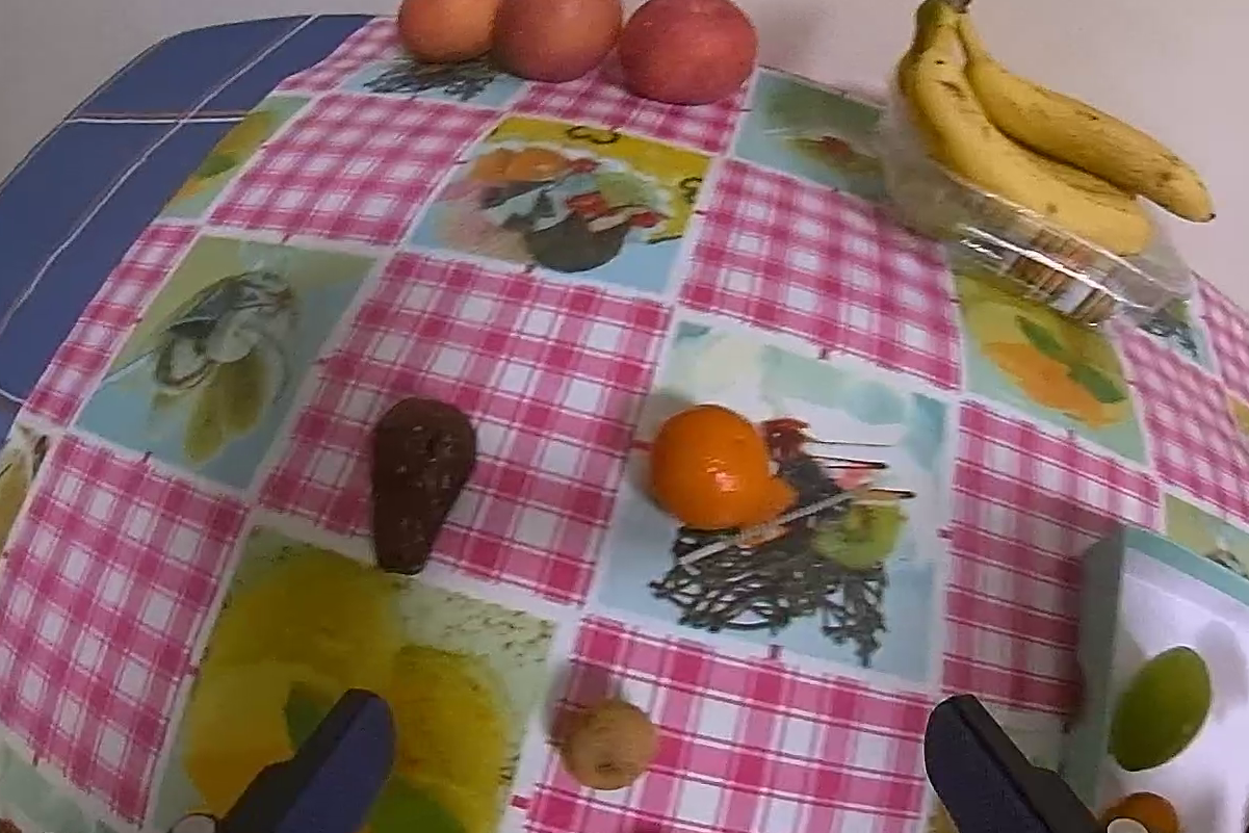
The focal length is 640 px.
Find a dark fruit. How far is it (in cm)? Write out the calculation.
Location: (422, 484)
Opposite edges: (421, 571), (423, 396)
Size in pixels = √((423 − 421)² + (571 − 396)²) = 175 px
Actual size ≈ 5.3 cm
Depth = focal length × actual size ÷ size in pixels = 640 × 5.3 ÷ 175 = 19.4 cm
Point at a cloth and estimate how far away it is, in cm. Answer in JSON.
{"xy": [540, 358], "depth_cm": 23.0}
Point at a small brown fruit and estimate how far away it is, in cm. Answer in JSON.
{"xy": [609, 745], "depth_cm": 16.1}
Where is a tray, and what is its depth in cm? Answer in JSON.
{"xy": [1096, 607], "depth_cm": 19.9}
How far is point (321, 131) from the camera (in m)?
0.273
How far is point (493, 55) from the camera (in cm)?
31.7
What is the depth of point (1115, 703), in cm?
19.4
